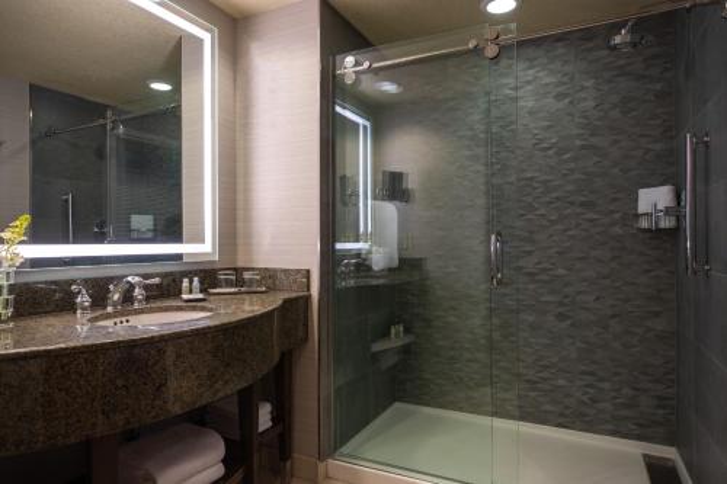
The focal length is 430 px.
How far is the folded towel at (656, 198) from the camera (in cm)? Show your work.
Endpoints: (636, 202), (676, 197)
Physical size: about 21.4 cm
Size in the image = sqrt((676 - 636)^2 + (202 - 197)^2) = 40 px
Distance from the camera = focal length * physical size / size in the image = 430 * 21.4 / 40 = 230.1 cm
